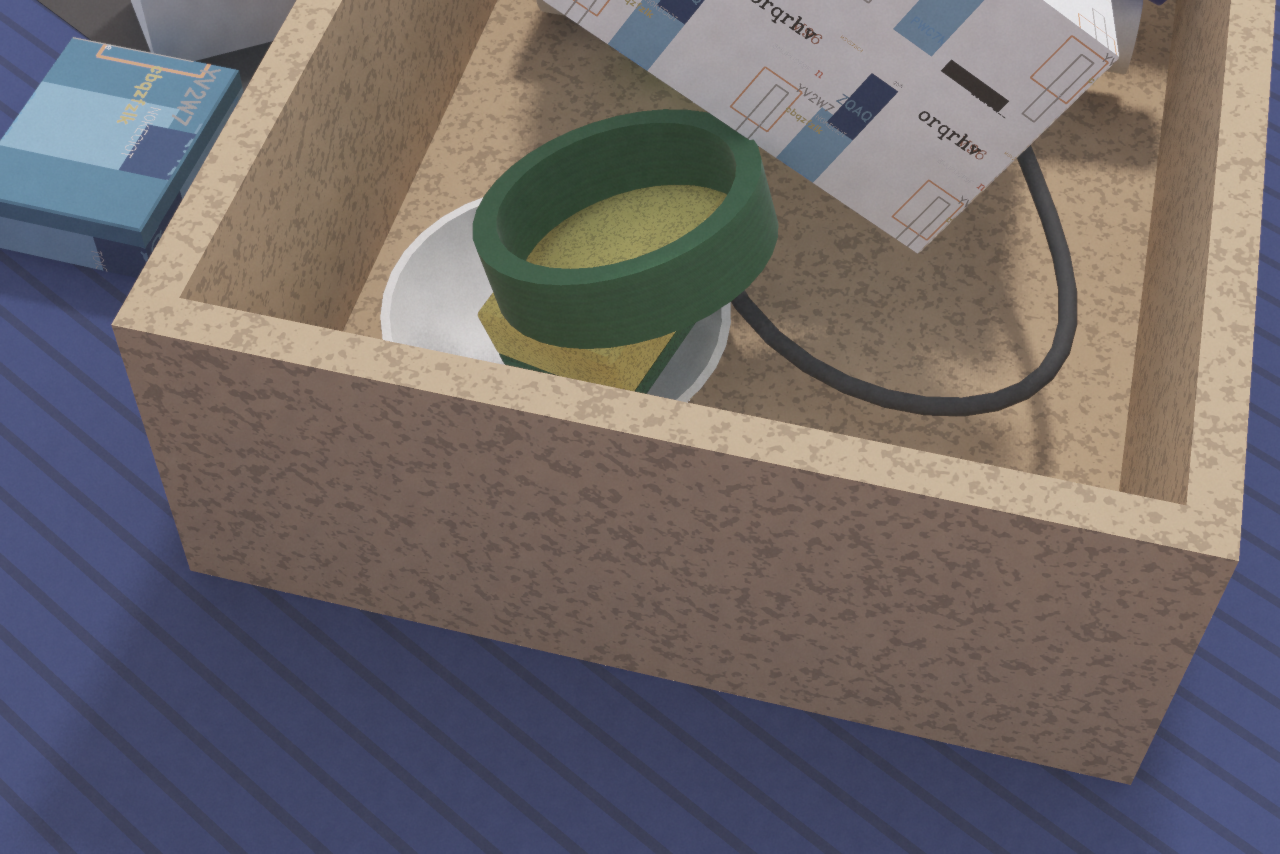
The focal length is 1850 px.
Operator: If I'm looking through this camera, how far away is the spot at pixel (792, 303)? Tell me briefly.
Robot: Its depth is about 664 mm.
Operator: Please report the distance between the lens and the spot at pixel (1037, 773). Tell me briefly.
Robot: Maybe 555 mm.
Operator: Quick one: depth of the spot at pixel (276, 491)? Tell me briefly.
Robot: About 544 mm from the camera.
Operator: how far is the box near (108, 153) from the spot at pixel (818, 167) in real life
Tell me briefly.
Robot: ~269 mm
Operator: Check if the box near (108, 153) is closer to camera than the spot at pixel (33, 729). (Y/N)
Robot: N
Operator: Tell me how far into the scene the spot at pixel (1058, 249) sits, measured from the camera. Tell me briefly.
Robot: I'd estimate 623 mm.
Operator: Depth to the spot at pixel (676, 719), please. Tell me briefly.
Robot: Looks like 564 mm.
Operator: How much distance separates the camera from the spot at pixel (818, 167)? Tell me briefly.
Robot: About 570 mm.
